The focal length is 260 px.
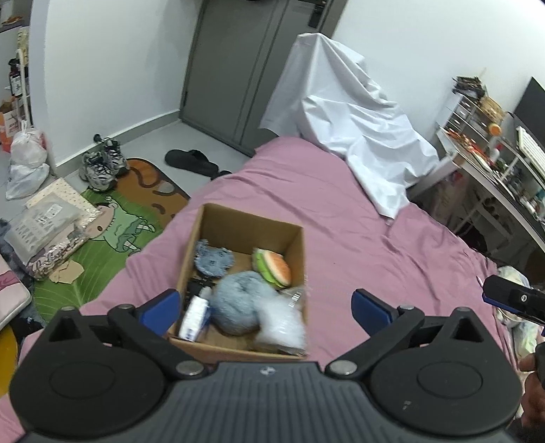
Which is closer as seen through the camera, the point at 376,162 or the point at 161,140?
the point at 376,162

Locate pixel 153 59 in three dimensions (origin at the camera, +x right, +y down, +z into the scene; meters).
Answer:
(-0.642, -0.896, 1.131)

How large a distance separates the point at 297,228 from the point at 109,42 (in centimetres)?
121.5

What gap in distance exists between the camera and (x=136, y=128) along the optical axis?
1324mm

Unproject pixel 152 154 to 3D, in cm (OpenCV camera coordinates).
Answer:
(-65.7, -37.2, 130.8)

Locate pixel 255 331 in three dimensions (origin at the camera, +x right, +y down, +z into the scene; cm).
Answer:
(-2.4, 15.6, 35.0)

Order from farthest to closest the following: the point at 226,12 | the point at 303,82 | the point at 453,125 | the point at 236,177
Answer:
1. the point at 226,12
2. the point at 453,125
3. the point at 303,82
4. the point at 236,177

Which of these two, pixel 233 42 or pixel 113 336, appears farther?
pixel 233 42

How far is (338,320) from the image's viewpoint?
41.7 centimetres

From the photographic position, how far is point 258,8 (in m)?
1.045

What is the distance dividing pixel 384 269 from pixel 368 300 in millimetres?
464

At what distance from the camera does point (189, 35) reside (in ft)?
4.029

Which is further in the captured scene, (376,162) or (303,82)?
(376,162)

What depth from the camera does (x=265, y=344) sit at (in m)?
0.288

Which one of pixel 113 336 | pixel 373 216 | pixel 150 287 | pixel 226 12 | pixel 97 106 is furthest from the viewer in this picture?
pixel 226 12

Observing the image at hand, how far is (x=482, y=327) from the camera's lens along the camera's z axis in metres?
0.064

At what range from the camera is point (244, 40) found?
1.187m

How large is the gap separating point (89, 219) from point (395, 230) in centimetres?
109.2

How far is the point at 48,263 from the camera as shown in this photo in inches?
26.12

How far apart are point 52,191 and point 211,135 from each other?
104.0 cm

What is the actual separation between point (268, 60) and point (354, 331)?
132.3cm

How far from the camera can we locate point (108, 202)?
3.256 ft

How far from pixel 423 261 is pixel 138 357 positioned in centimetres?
67.7
